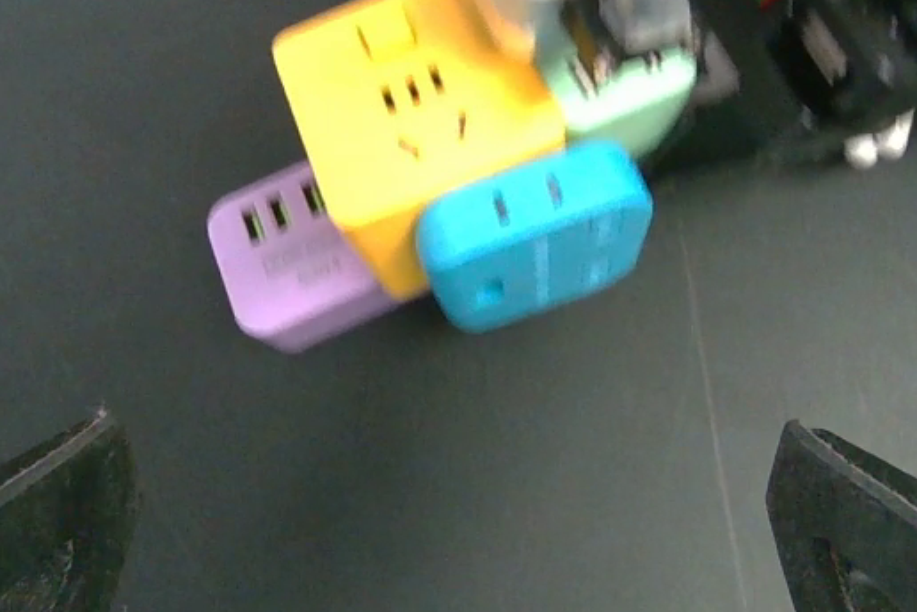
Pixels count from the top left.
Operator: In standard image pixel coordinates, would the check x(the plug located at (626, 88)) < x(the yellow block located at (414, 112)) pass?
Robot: No
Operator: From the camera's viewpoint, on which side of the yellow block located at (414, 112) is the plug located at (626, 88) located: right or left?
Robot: Right
